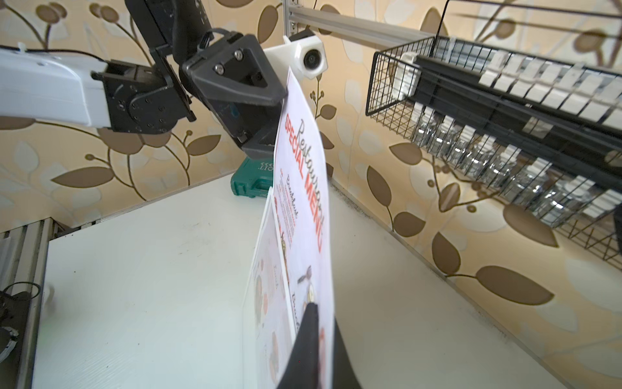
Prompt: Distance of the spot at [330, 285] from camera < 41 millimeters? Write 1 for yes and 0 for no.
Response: 0

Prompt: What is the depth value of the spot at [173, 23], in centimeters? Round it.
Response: ~19 centimeters

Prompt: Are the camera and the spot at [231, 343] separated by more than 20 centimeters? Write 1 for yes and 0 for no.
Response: 1

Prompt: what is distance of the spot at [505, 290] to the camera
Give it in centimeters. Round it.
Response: ~44 centimeters

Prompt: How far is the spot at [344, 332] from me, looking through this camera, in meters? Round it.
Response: ~0.42 meters

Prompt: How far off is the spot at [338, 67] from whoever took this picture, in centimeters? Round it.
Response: ~59 centimeters

